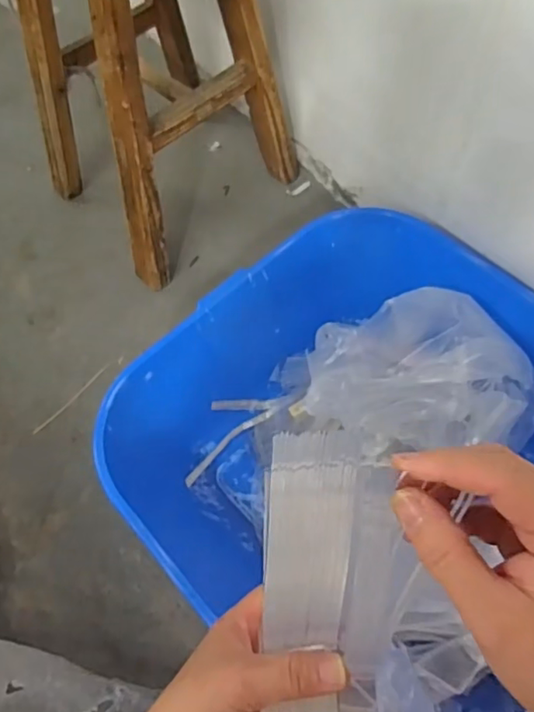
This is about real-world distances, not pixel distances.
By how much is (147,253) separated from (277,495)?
2.151 feet

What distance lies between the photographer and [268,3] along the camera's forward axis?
82.3cm

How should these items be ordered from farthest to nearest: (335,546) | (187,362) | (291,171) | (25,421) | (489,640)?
(291,171) > (25,421) > (187,362) > (335,546) > (489,640)

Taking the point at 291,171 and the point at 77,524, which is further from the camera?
the point at 291,171

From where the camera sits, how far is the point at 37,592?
731 mm

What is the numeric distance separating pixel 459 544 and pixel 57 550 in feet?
2.09

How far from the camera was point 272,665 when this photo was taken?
314mm

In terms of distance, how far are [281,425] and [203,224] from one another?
1.316 ft

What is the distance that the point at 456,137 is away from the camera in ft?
2.29

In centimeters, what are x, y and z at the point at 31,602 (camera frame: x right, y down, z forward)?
(-28.8, 29.6, 72.6)

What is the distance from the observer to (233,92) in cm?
79.4

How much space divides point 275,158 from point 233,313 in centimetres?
34.5

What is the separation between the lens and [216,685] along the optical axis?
311 millimetres

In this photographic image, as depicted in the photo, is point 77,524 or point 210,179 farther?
point 210,179

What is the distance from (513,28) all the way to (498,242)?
255mm

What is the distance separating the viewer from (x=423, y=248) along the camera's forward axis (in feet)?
2.55

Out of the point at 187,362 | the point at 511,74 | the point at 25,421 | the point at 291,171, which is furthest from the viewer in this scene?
the point at 291,171

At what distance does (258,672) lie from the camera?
0.31 meters

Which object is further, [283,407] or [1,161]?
[1,161]

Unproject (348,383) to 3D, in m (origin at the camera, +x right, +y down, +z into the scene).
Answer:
(0.089, 0.029, 0.664)

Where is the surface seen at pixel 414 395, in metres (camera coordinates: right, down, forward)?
(0.162, 0.041, 0.663)

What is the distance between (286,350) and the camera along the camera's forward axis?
0.83m

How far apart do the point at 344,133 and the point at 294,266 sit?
10.02 inches
